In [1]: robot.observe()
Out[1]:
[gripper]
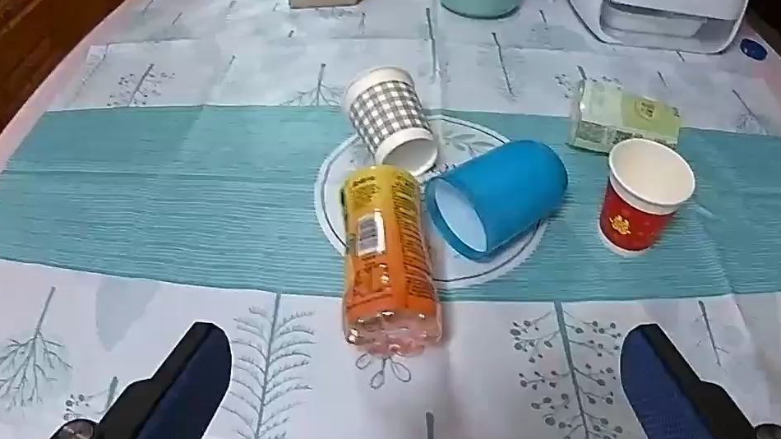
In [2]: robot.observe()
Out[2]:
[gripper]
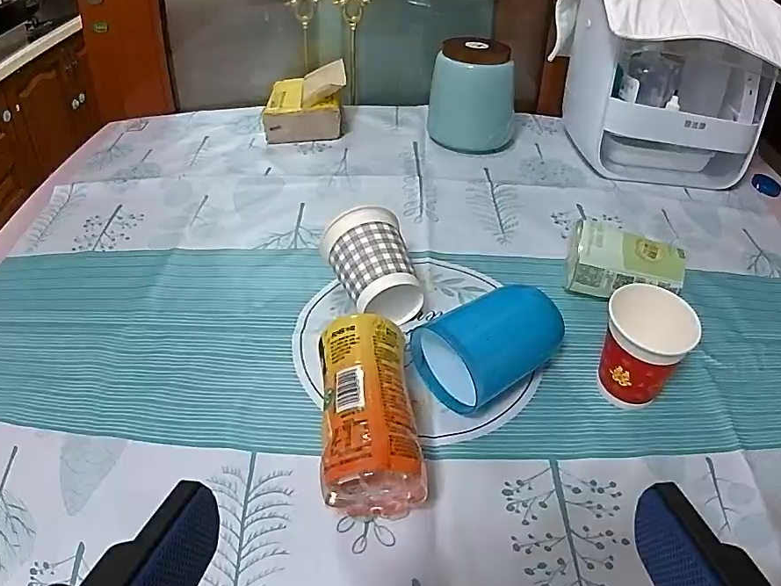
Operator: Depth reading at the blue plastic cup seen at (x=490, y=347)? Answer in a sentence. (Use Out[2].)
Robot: That's 14.2 inches.
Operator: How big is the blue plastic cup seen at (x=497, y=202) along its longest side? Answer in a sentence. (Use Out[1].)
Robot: It measures roughly 4.5 inches.
